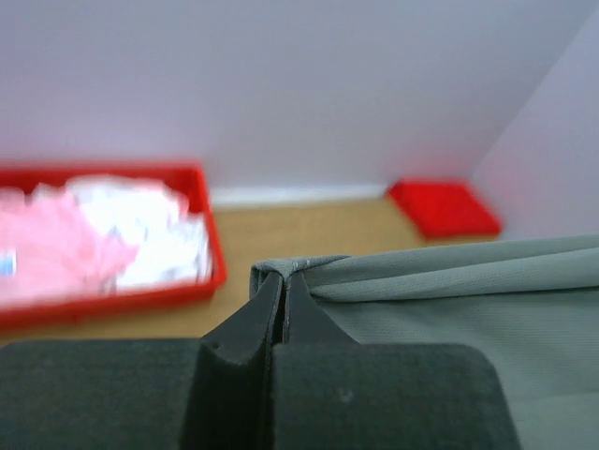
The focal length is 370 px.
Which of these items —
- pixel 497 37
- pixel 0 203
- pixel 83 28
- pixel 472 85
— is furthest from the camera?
pixel 472 85

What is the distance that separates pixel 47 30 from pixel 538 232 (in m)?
1.041

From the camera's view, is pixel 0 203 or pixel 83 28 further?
pixel 0 203

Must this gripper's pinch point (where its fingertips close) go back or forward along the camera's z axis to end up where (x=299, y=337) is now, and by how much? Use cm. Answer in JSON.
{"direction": "back", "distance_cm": 7.0}

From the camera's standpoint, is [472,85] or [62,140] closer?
[62,140]

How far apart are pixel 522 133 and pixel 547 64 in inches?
6.42

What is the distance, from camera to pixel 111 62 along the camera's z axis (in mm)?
545

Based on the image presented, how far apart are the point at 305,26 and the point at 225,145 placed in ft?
0.864

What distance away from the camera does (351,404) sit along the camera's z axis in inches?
1.19

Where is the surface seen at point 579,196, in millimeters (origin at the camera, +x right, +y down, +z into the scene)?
(612, -73, 797)

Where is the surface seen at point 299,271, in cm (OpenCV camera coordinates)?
(-0.1, 1.6, 14.1)

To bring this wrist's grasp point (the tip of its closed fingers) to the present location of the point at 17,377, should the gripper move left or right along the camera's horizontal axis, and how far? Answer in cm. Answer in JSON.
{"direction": "left", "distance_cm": 1.9}

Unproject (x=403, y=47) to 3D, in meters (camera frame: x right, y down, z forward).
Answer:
(0.187, -0.333, 0.666)

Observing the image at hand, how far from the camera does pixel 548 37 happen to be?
74.6cm

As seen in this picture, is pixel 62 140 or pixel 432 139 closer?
pixel 62 140

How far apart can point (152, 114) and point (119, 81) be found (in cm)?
7.4

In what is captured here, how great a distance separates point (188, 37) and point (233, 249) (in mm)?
351

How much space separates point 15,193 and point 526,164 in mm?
1070

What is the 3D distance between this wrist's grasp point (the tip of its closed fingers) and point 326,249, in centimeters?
57.6

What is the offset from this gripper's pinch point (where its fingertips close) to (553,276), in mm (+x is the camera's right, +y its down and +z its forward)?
(130, 4, 29)

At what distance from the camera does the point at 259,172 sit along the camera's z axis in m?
0.803

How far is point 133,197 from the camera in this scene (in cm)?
63.7

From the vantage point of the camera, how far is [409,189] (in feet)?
2.892

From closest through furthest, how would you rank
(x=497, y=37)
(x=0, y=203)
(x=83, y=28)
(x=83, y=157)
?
1. (x=83, y=28)
2. (x=0, y=203)
3. (x=83, y=157)
4. (x=497, y=37)

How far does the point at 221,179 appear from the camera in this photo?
2.578 ft

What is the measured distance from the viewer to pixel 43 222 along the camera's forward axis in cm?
54.2

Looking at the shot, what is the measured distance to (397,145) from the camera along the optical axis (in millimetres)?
864
